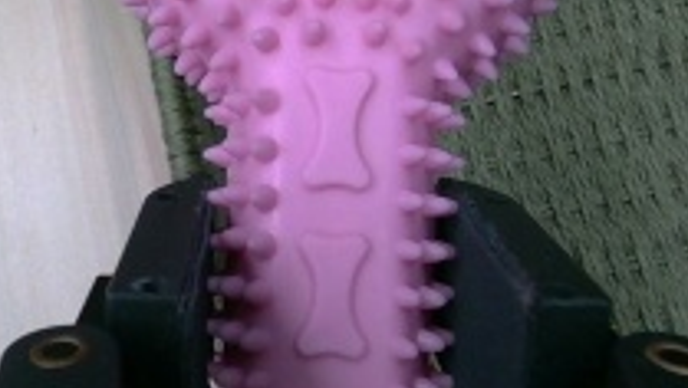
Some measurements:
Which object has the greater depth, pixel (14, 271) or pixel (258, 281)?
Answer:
pixel (14, 271)
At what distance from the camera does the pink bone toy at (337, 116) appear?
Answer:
7.7 cm
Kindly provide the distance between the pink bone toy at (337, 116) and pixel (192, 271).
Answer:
2.2 cm
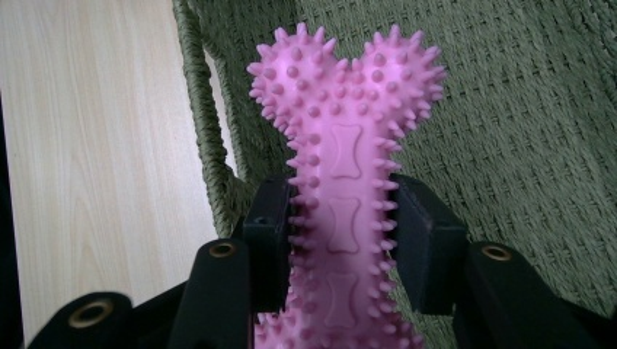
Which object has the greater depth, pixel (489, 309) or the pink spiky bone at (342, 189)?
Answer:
the pink spiky bone at (342, 189)
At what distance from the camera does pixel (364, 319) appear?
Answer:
7.4 cm
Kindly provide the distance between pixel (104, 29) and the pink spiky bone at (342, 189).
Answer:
33.9 cm
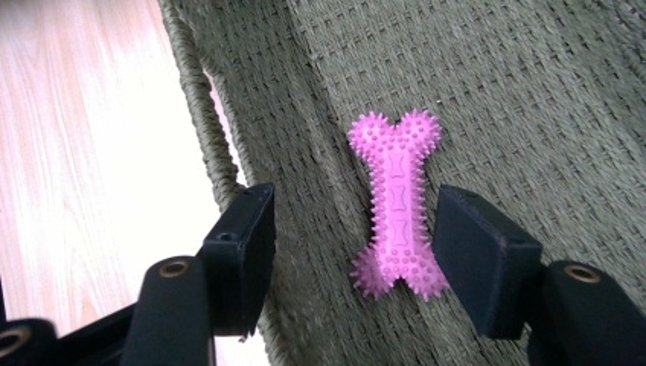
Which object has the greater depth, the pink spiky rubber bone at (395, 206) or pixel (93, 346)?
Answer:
the pink spiky rubber bone at (395, 206)
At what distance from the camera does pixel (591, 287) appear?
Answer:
6.1 cm
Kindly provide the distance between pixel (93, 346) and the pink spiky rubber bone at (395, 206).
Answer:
16.7 cm
